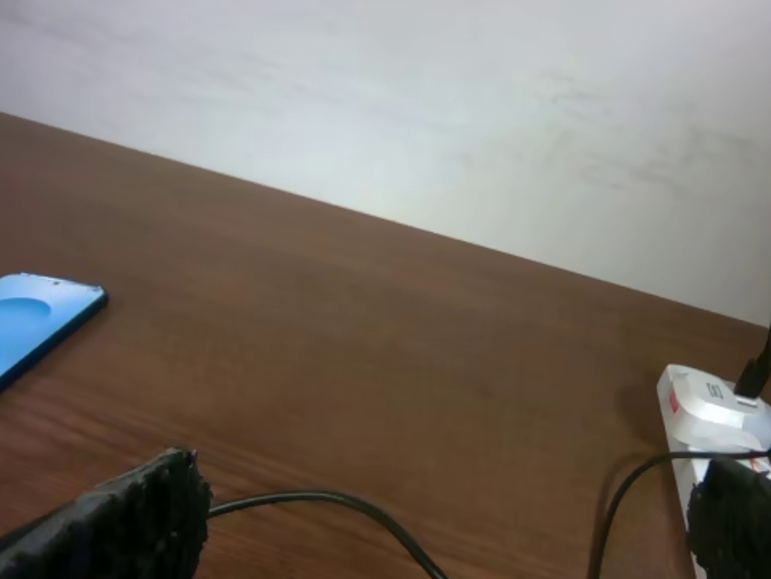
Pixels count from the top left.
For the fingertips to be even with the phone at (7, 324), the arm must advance 222 millimeters.
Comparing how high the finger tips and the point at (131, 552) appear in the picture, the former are higher.
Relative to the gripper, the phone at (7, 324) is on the left.
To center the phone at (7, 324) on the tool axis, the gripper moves 293 millimeters to the left and 90 millimeters down.
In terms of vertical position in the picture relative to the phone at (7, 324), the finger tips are further down.
